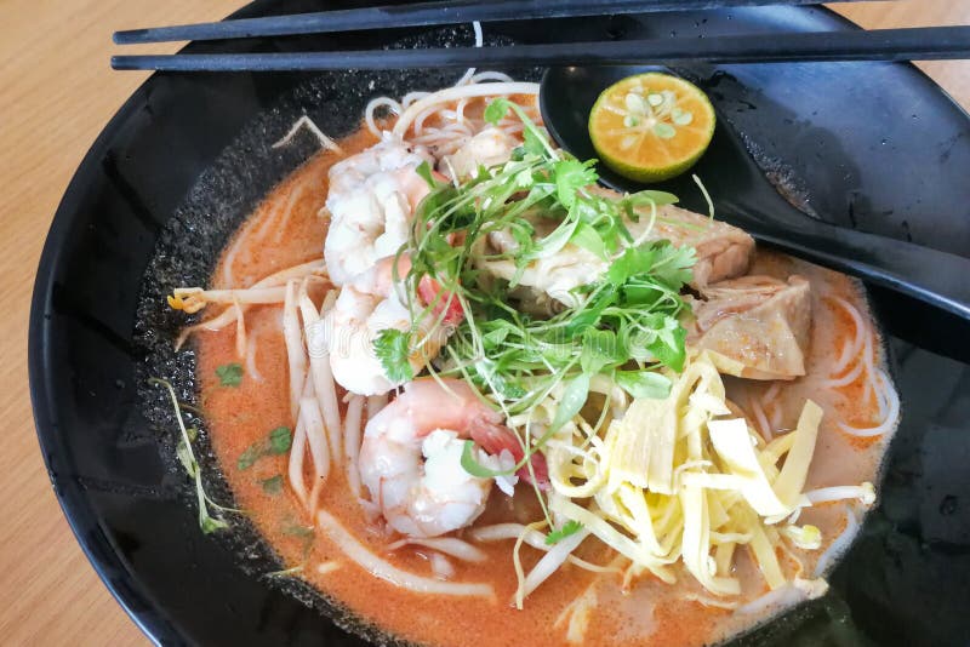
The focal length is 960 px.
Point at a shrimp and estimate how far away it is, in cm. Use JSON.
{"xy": [440, 453], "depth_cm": 21.1}
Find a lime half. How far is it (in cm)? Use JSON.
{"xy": [651, 126], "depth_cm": 26.3}
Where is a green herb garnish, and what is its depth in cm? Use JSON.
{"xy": [534, 342], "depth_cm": 21.9}
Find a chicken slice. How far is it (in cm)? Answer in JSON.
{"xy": [755, 326], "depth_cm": 23.1}
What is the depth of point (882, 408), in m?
0.237
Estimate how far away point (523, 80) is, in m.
0.302
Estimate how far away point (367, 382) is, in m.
0.220
